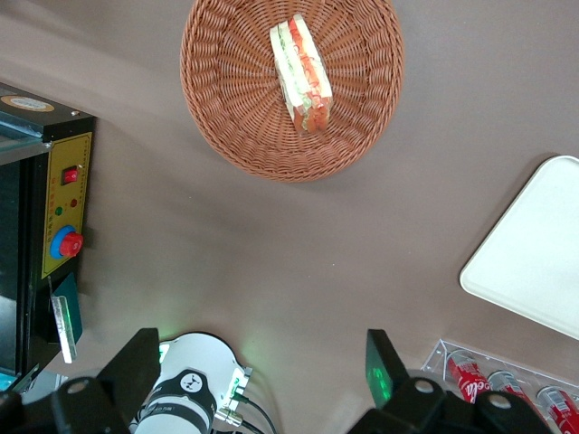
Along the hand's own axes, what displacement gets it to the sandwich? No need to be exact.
24 mm right, 183 mm up, 281 mm forward
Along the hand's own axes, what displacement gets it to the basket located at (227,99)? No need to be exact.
81 mm left, 172 mm up, 388 mm forward
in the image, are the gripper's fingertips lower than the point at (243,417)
no
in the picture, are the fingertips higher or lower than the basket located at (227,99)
lower
